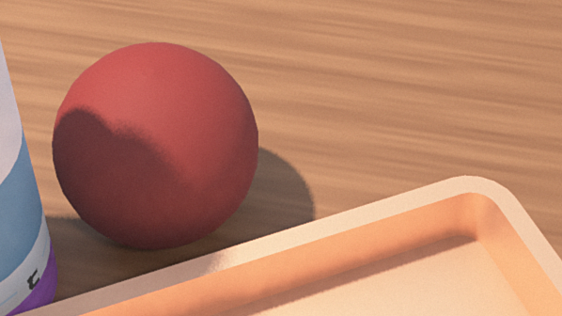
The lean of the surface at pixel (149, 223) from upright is 2 degrees.
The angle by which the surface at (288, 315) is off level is 0 degrees.
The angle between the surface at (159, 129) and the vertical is 54 degrees.
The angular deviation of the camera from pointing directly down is 40 degrees.
